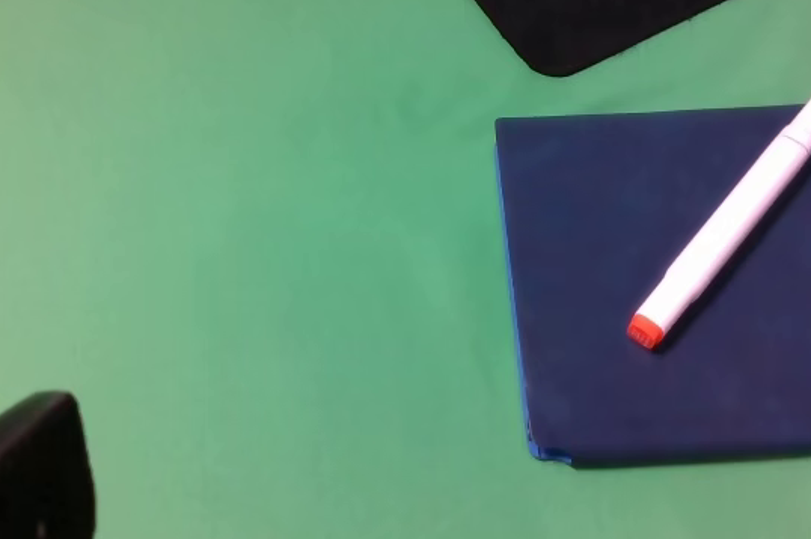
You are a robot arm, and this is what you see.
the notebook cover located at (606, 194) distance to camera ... 40.5 cm.
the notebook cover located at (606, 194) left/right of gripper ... Right.
